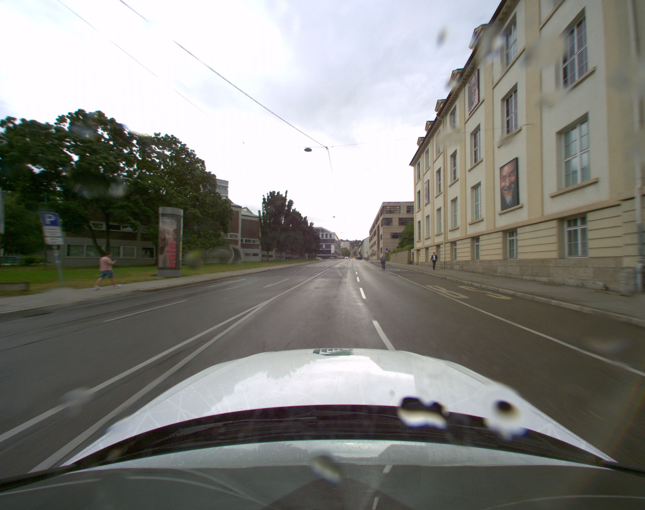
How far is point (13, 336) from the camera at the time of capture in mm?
5359

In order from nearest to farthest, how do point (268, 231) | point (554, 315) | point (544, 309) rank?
point (554, 315), point (544, 309), point (268, 231)

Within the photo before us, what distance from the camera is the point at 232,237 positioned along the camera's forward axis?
4343 cm

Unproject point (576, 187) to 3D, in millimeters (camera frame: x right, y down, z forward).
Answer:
(11641, -3074, 10945)

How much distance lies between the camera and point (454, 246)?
25170mm

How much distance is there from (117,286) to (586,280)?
68.7 ft

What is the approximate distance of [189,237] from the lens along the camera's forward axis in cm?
2903

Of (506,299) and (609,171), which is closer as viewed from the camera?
(506,299)

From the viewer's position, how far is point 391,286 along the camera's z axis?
1233 centimetres

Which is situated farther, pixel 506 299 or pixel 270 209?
pixel 270 209

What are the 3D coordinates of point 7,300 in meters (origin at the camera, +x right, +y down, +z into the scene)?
(-10.54, 1.49, 8.60)

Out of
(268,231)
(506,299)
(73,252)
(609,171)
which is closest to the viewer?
(506,299)

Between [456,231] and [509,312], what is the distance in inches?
774

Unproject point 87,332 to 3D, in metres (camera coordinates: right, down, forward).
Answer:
(-4.95, 1.62, 5.35)

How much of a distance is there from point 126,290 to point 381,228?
73.0m

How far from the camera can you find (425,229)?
34751 mm

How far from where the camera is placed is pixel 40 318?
22.6 ft

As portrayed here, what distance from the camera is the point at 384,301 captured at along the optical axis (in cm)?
815

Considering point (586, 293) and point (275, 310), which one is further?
point (586, 293)

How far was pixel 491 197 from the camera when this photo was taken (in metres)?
17.9

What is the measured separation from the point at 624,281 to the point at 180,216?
23.0 meters

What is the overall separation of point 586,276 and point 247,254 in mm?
52133

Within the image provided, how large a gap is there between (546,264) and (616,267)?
3.42m
